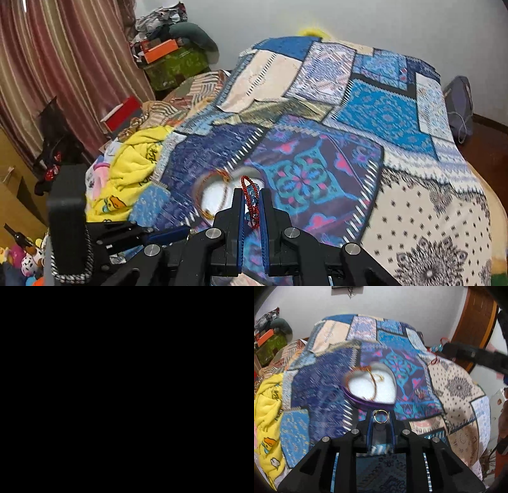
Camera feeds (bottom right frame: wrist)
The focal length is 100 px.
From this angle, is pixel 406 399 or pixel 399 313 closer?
pixel 406 399

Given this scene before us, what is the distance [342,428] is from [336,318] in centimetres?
66.1

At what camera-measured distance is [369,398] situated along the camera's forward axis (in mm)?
155

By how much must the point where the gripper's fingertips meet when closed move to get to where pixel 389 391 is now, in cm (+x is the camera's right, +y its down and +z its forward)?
(1.3, -2.9, 3.3)

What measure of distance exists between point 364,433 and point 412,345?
599 mm

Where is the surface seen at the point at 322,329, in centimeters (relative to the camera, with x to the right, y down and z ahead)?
(-33.0, -32.9, 39.4)

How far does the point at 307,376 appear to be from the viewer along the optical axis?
0.631 feet

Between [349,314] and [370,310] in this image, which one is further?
[370,310]

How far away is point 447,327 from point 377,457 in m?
2.26

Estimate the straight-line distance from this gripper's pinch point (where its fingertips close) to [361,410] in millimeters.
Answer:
47

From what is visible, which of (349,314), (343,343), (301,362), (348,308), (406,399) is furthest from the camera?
(348,308)

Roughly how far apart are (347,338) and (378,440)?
0.50 metres

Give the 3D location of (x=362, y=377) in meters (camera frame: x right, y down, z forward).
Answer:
(-0.035, -0.021, 0.181)

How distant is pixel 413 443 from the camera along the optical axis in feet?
0.20

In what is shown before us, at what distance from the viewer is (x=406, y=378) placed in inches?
9.04

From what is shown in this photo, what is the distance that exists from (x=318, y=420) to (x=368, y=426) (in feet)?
0.36

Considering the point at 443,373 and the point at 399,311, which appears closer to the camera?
the point at 443,373

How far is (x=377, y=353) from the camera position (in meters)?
0.26

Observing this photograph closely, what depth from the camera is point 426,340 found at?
1.57 metres

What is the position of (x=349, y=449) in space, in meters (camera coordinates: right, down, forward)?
(-0.023, 0.043, 0.057)

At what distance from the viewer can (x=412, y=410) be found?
0.603ft

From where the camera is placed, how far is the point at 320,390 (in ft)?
0.54

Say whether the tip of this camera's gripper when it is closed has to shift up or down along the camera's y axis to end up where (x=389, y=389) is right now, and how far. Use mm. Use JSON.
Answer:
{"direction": "up", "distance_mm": 33}

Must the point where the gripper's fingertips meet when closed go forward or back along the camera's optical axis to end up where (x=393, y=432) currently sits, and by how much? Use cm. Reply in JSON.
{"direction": "back", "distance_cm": 4.9}

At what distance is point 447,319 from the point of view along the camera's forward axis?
1.19 metres

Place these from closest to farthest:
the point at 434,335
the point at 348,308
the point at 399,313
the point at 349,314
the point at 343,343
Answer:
1. the point at 343,343
2. the point at 349,314
3. the point at 348,308
4. the point at 399,313
5. the point at 434,335

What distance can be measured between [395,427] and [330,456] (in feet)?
0.20
